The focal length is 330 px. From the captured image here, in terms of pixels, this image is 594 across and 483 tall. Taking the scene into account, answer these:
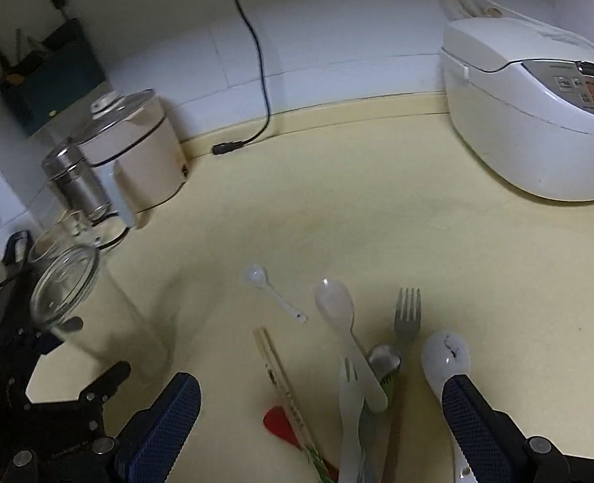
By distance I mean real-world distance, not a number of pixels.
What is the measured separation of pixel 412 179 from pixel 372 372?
11.75 inches

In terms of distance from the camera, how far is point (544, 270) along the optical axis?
0.279m

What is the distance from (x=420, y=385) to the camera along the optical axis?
0.237m

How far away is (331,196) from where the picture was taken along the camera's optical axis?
0.446 meters

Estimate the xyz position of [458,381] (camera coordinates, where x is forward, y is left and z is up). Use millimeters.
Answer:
(93, -55, -46)

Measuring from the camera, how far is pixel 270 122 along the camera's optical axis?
0.610 m

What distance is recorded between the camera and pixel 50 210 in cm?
58.2

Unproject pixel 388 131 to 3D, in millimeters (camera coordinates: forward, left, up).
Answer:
(549, -161, 204)

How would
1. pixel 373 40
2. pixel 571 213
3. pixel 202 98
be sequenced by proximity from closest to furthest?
pixel 571 213
pixel 373 40
pixel 202 98

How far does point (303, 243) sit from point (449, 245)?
17.2 centimetres

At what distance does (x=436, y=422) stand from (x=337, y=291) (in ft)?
0.527

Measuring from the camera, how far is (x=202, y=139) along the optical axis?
630 mm

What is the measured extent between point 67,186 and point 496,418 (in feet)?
2.357

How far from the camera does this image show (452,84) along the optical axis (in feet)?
1.383

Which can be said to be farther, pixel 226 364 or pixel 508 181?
pixel 508 181

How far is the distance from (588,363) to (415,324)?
18.5 centimetres

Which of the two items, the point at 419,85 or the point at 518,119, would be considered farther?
the point at 419,85

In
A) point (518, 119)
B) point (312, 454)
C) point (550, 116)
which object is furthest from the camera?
point (518, 119)

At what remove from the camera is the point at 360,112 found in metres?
0.586

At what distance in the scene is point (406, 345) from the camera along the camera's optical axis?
0.265m

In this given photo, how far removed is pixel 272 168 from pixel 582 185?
468 mm

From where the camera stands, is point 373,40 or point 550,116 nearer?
point 550,116

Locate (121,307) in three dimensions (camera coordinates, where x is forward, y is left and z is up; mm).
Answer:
(254, 156, -53)
